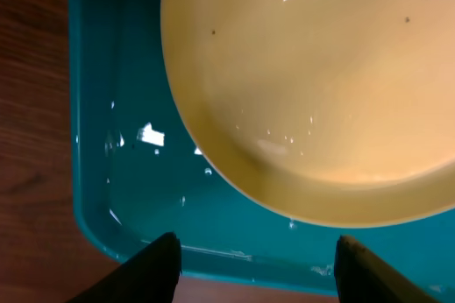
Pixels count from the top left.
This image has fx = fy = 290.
(1) my fingertips and the tray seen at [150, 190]: how far apart?
Solution: About 9.5cm from the tray.
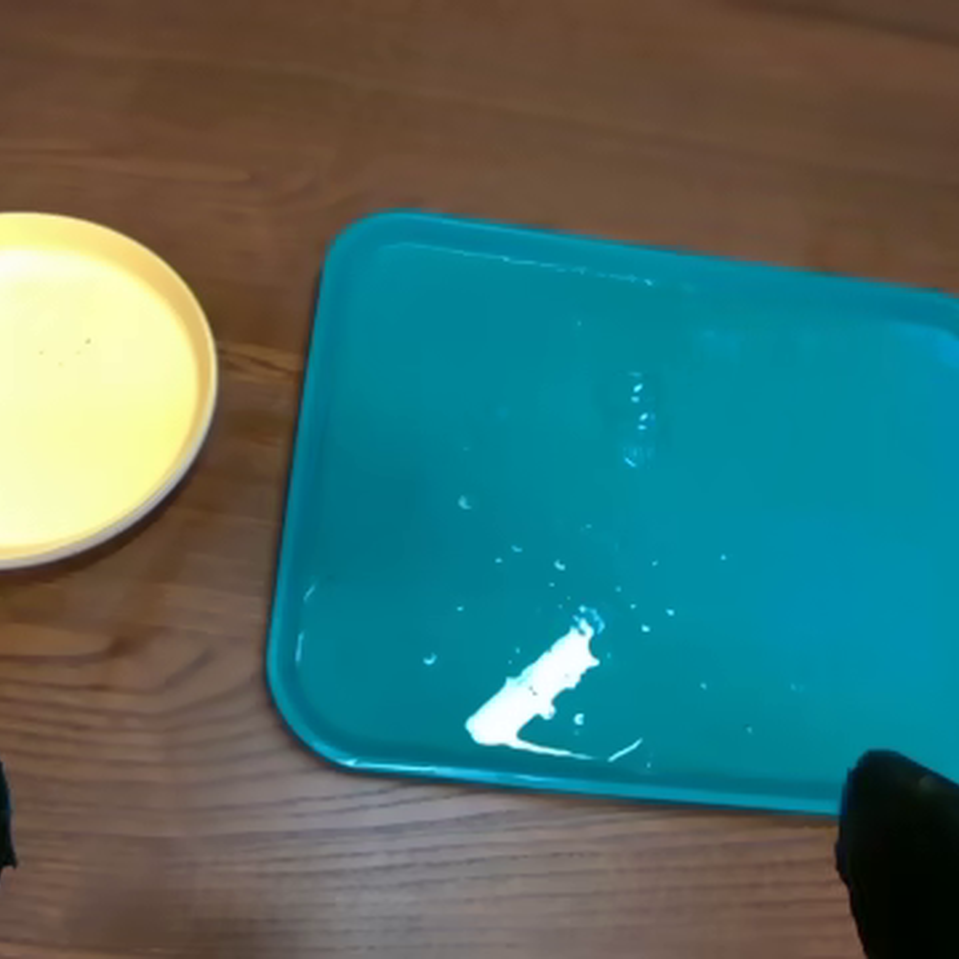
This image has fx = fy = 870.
(2) my fingertips and the tray seen at [683, 558]: how far apart?
Solution: About 36.1cm from the tray seen at [683, 558].
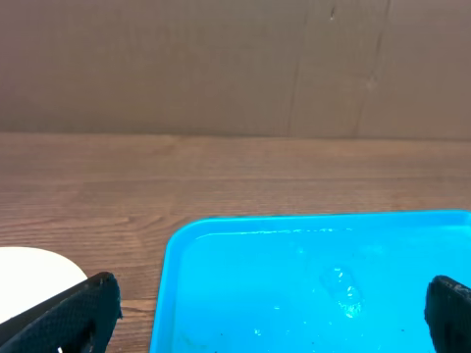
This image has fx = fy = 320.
(3) my fingertips and the tray seen at [296, 283]: how far apart?
Solution: About 22.7cm from the tray seen at [296, 283].
